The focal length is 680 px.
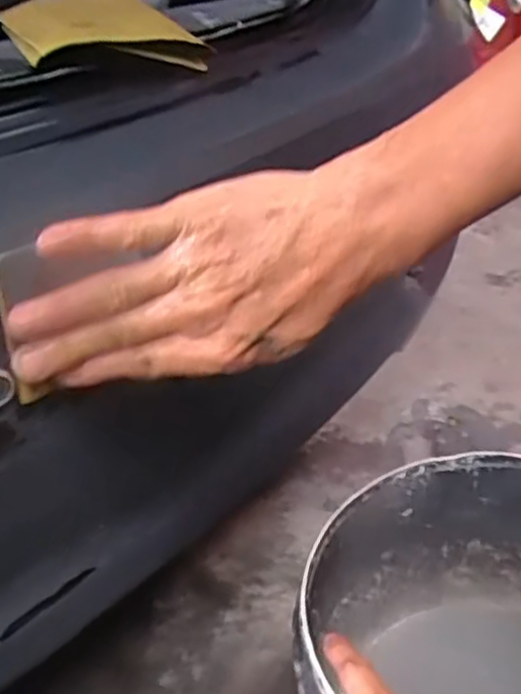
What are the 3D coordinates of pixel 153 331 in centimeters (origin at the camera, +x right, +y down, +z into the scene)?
(-5.2, -0.7, 33.8)

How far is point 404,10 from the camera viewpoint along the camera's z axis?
611 millimetres

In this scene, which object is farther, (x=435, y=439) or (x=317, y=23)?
(x=435, y=439)

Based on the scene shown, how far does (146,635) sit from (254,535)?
0.672 feet

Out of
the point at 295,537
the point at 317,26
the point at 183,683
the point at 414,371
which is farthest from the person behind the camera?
the point at 414,371

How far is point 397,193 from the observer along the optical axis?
0.305 meters

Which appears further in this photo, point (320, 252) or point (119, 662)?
point (119, 662)

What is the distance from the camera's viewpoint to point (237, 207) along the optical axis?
322mm

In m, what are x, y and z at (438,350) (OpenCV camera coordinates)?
(0.367, 0.006, 1.399)

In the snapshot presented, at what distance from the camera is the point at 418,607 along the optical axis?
64.5 cm

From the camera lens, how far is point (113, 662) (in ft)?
2.821

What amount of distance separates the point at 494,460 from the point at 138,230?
391mm

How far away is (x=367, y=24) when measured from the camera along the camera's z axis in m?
0.592

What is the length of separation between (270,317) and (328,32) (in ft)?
1.181

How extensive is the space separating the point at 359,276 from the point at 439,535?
379mm

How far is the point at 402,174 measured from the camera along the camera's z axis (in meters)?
0.305

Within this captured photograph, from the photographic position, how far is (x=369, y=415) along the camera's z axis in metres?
1.212

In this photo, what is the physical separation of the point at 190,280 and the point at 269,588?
694mm

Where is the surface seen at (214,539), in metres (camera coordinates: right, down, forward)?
(-0.068, 0.285, 1.001)

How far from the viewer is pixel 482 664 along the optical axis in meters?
0.613

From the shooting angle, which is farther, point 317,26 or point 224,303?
point 317,26

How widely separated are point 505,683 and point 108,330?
504 mm

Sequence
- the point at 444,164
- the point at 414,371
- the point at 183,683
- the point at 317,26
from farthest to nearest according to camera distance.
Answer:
the point at 414,371
the point at 183,683
the point at 317,26
the point at 444,164
